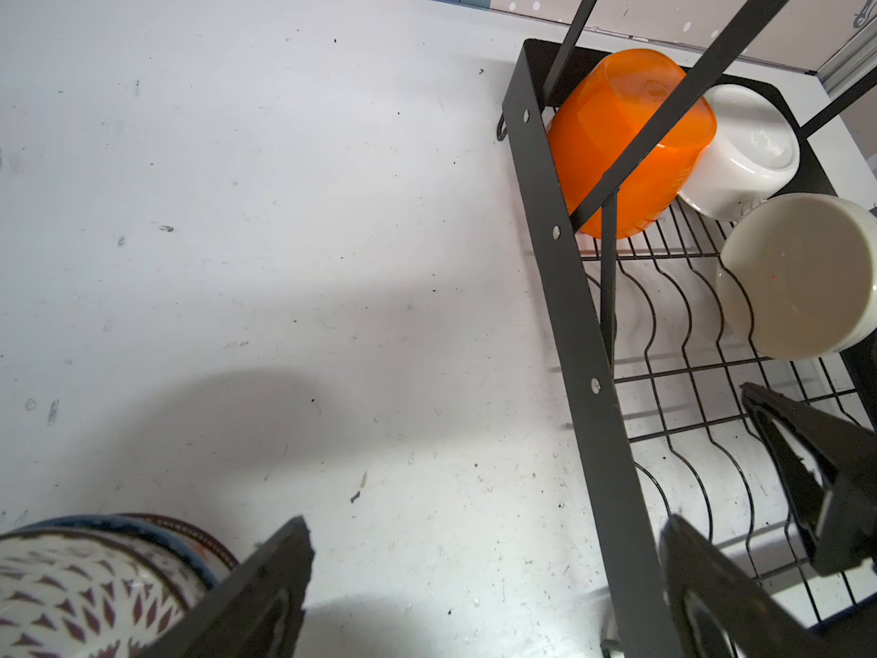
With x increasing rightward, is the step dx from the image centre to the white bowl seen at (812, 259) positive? Yes
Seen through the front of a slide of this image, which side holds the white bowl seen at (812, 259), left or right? Right
